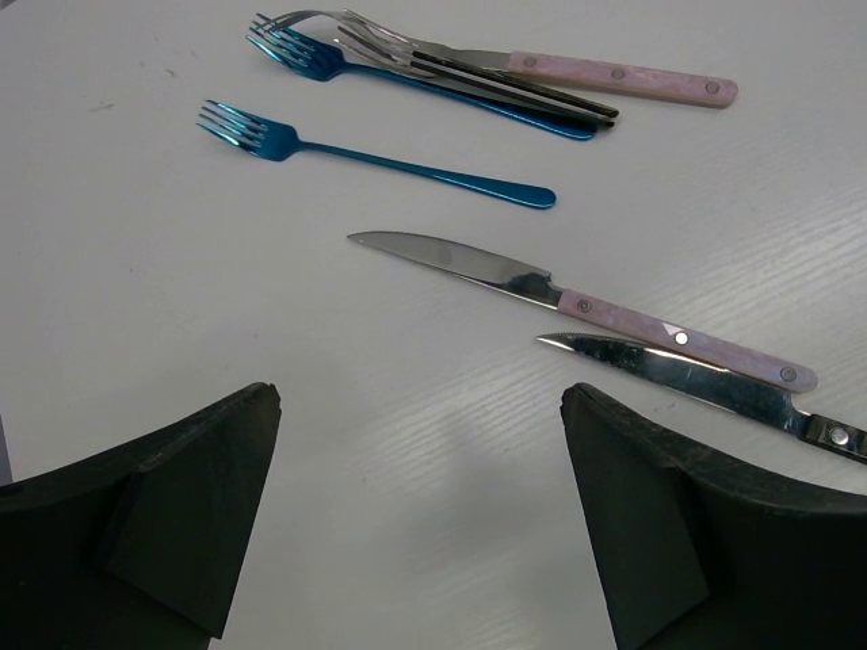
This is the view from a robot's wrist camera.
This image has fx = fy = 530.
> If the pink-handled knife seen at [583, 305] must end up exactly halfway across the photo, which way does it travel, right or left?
Left.
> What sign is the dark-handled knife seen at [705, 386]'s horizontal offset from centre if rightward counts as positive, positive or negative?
Positive.
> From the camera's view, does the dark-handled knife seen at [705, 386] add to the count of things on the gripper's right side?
Yes.
